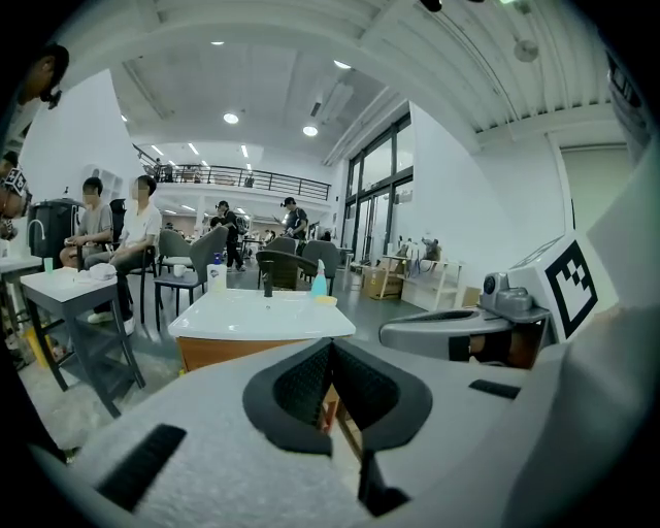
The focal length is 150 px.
Of point (397, 142) and the cabinet at (221, 352), the more distant from the viewpoint is point (397, 142).
From the cabinet at (221, 352) to point (375, 292) it is 7.8 feet.
Straight-line distance, point (420, 179) to point (217, 308): 10.9 feet.
